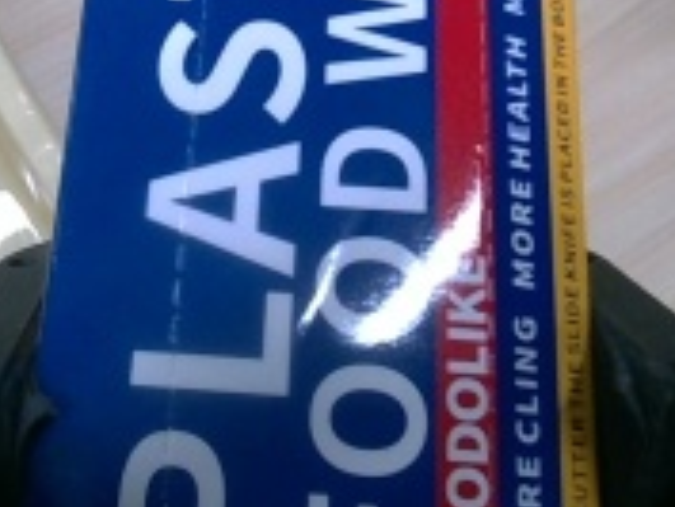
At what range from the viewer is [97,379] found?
79 mm

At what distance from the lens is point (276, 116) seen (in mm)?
88

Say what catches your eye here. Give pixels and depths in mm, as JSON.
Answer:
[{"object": "box", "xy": [322, 226], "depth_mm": 86}]

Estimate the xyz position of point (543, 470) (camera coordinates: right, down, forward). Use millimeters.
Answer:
(19, 21, 83)

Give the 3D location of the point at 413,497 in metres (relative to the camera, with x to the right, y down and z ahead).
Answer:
(0.007, 0.023, 0.080)

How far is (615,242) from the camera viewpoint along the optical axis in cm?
39.9

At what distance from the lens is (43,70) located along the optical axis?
13.25 inches

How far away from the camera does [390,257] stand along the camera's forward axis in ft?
0.282

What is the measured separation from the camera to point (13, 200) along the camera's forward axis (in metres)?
0.328

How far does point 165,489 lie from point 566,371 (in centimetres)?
4.1

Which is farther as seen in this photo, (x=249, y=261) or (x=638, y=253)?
(x=638, y=253)

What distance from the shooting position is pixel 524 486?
8.2cm

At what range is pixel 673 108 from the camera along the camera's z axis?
16.23 inches

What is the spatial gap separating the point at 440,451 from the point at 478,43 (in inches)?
1.73

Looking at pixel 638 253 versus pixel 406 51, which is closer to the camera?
pixel 406 51

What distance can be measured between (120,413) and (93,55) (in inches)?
1.52

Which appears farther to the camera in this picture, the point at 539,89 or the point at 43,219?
the point at 43,219
